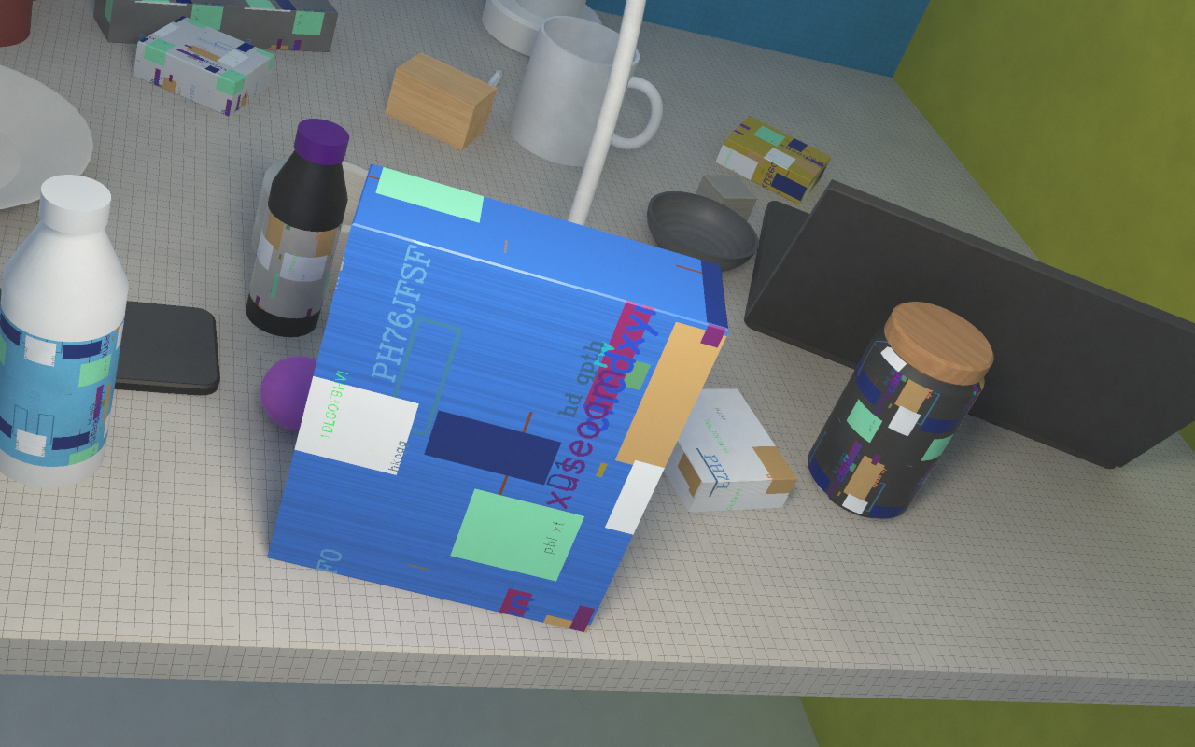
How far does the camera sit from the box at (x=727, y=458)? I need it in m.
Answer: The camera depth at the box at (x=727, y=458) is 0.840 meters.
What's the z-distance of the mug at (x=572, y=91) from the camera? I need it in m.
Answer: The range from the camera to the mug at (x=572, y=91) is 1.100 meters.
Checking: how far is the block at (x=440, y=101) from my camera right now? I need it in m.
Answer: Measured from the camera, the block at (x=440, y=101) is 1.086 meters away.
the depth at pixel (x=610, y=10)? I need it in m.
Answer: From the lens, pixel (x=610, y=10) is about 1.451 meters away.
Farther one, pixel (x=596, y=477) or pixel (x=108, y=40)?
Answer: Of pixel (x=596, y=477) and pixel (x=108, y=40), the more distant from the viewpoint is pixel (x=108, y=40).
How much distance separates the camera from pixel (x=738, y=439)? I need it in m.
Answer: Pixel (x=738, y=439) lies at roughly 0.859 meters from the camera.
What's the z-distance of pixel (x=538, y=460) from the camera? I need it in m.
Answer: Seen from the camera, pixel (x=538, y=460) lies at a depth of 0.649 meters.
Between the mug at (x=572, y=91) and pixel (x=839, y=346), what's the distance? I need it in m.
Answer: The vector from the mug at (x=572, y=91) to pixel (x=839, y=346) has a length of 0.307 meters.
